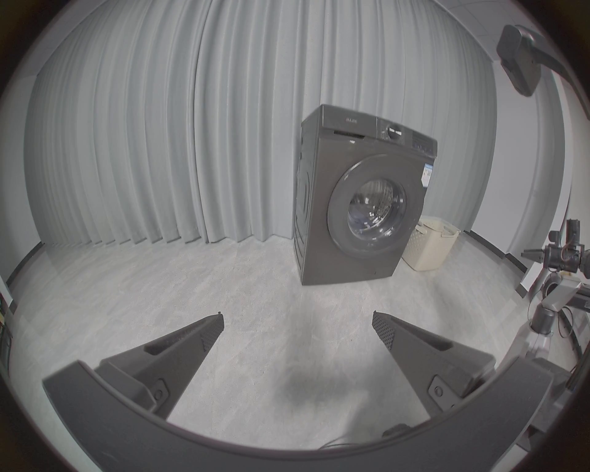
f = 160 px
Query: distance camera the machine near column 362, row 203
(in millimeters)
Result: ~787 mm.
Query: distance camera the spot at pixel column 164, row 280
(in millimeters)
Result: ~780 mm.
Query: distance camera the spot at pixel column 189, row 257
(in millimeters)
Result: ~999 mm.
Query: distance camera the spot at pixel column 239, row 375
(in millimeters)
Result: ~440 mm.
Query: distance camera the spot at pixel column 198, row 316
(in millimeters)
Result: ~632 mm.
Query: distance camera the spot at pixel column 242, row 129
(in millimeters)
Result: ~874 mm.
